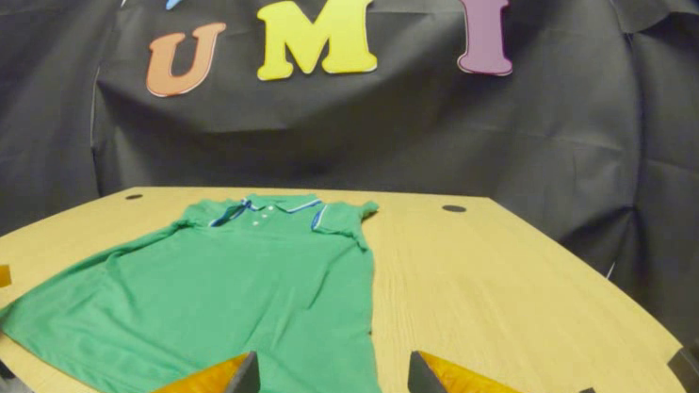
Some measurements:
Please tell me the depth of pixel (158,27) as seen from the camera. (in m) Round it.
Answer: 0.80
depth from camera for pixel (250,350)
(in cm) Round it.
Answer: 20
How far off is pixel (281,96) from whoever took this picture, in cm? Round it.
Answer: 79
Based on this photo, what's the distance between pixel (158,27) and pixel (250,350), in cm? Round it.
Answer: 125
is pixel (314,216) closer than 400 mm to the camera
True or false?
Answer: false
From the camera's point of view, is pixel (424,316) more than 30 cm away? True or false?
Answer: false
